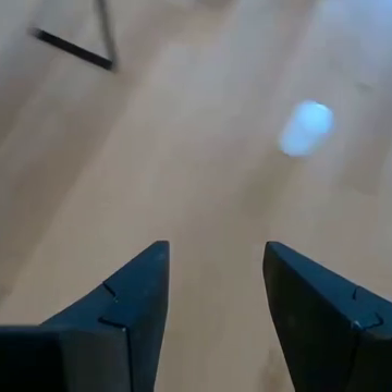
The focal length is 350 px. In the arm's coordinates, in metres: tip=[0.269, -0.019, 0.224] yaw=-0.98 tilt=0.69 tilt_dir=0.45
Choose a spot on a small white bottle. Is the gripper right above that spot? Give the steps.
Small white bottle: at (304, 126)
Where the gripper would land: (168, 301)
Offset right in the image ≈ 0.121 m
Offset up in the image ≈ 0.153 m
Image right, in the arm's axes = (cos(yaw), sin(yaw)) = (cos(-0.98), sin(-0.98)) = (0.557, -0.830)
Image up, in the arm's axes = (-sin(yaw), cos(yaw)) = (0.830, 0.557)
Move = offset right × image right + offset up × image up = 0.121 × (0.557, -0.830) + 0.153 × (0.830, 0.557) = (0.194, -0.015) m
New position = tip + move = (0.269, -0.019) + (0.194, -0.015) = (0.463, -0.034) m
Length of the move = √(0.194² + (-0.015)²) = 0.195 m
Lined up (within 0.02 m)? 0.195 ≥ 0.02, so no
